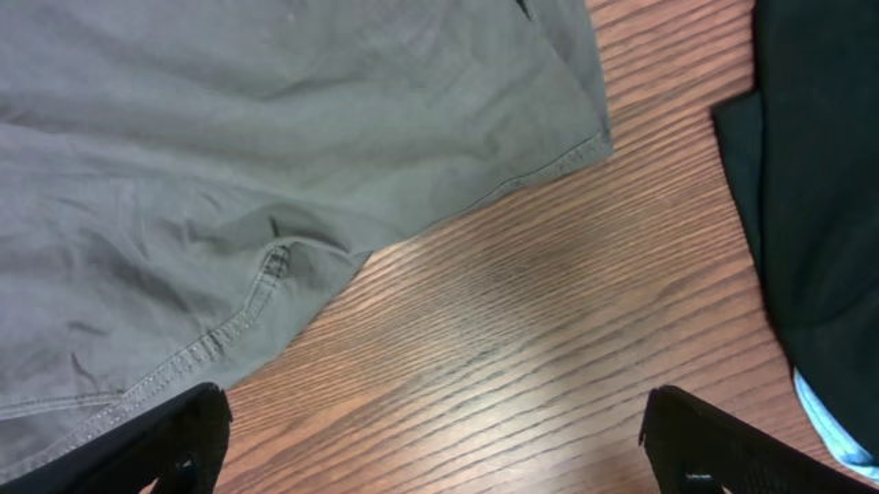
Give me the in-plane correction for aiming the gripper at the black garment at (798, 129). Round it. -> Go 7 inches to the right and 1 inch up.
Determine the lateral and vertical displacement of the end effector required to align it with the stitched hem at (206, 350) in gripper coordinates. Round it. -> To center the stitched hem at (206, 350) on the tool axis, the gripper moves 6 inches to the left and 4 inches down.
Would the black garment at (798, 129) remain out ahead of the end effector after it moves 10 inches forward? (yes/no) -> no
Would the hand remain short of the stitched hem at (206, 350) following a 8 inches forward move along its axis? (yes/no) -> no
